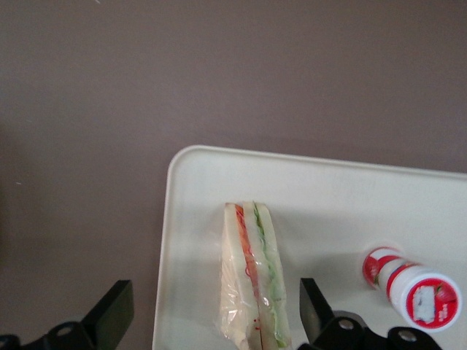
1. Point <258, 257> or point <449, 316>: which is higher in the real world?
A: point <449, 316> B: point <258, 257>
A: point <449, 316>
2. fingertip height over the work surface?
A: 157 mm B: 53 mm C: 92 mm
A: 157 mm
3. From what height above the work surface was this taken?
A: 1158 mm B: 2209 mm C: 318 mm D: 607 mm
C: 318 mm
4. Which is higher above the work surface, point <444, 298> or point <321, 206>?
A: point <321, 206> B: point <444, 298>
B: point <444, 298>
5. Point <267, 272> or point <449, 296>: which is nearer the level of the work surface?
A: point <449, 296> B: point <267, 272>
B: point <267, 272>
